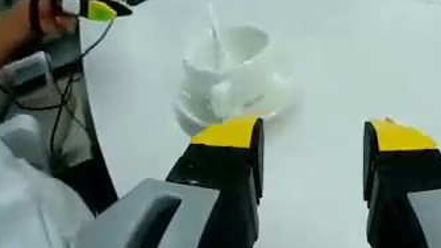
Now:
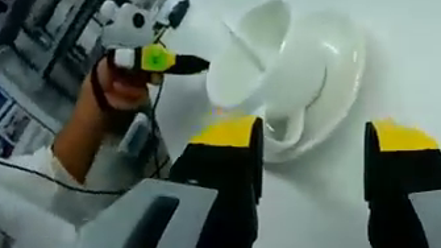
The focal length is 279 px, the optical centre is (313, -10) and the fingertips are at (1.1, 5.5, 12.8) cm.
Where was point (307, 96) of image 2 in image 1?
[244, 101]
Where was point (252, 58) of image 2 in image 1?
[220, 55]
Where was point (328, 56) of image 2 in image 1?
[270, 83]
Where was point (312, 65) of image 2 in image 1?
[259, 83]
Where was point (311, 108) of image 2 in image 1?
[243, 109]
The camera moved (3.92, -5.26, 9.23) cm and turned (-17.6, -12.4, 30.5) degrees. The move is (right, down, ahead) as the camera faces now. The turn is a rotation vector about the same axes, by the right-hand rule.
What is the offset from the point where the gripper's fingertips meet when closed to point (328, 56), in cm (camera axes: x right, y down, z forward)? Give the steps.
Same point in image 1: (270, 83)
Lens distortion: small
Without the rotation = (270, 83) rotated by (17.6, 12.4, -30.5) degrees = (358, -9)
Shift in y = -9 - 56 = -65 px
Pixels from centre = -9 - (-10) = 1 px
Depth = (focal length * move down - pixels from centre * move ahead) / shift = (279 * (-5.26) - 1 * 9.23) / (-65) = (-1467.54 - 9.23) / (-65) = -1476.77 / (-65) = 22.7 cm
Right of the camera = (x - centre x) * depth / focal length = (328 - 313) * 22.7 / 279 = 1.2 cm
Down from the camera = (y - centre y) * depth / focal length = (56 - (-10)) * 22.7 / 279 = 5.4 cm
From the fingertips = (right, down, depth) - fingertips = (1.2, 5.4, 22.7) - (1.1, 5.5, 12.8) = (0.1, -0.1, 9.9) cm
Between the fingers? no
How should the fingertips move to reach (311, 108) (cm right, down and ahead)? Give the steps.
Same point in image 1: (243, 109)
Lens distortion: large, but it mostly cancels out here
Without the rotation = (243, 109) rotated by (17.6, 12.4, -30.5) degrees = (348, 21)
Shift in y = 21 - 108 = -87 px
Pixels from centre = 21 - (-10) = 31 px
Depth = (focal length * move down - pixels from centre * move ahead) / shift = (279 * (-5.26) - 31 * 9.23) / (-87) = (-1467.54 - 286.13) / (-87) = -1753.67 / (-87) = 20.2 cm
Right of the camera ≈ -0.1 cm
Down from the camera ≈ 9.2 cm
From the fingertips = (right, down, depth) - fingertips = (-0.1, 9.2, 20.2) - (1.1, 5.5, 12.8) = (-1.2, 3.7, 7.4) cm
Between the fingers? no
